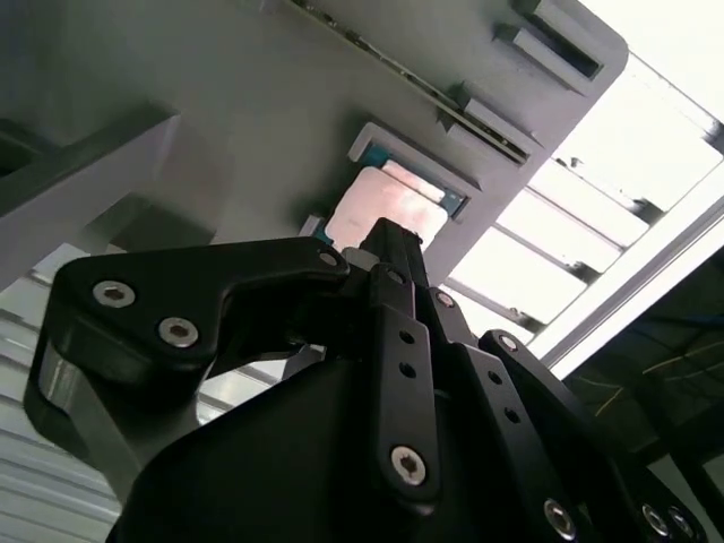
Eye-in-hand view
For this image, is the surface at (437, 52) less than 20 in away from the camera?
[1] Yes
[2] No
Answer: [1] Yes
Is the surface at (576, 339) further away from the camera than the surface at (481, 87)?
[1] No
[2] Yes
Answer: [2] Yes
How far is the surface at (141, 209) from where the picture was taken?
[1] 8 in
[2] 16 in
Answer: [1] 8 in
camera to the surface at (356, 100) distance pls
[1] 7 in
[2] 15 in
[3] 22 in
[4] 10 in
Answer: [1] 7 in
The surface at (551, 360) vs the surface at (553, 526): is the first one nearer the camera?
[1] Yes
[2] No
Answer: [2] No
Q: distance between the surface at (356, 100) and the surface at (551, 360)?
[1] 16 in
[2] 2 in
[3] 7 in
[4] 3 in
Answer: [3] 7 in
